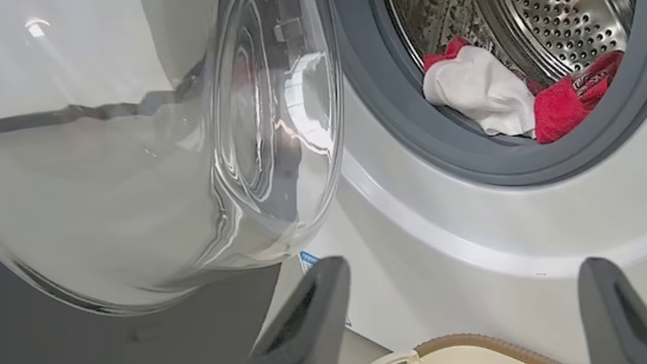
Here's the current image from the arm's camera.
How far is point 535,332 from where the picture was taken?
498 millimetres
For this image, determine the depth of point 347,11.
552 millimetres
Estimate the camera's range to point 475,79.
541 millimetres
Checking: how far is point 448,336 from my camera right now?
556 millimetres
I'd like the distance from the camera to point 18,348.
275 millimetres
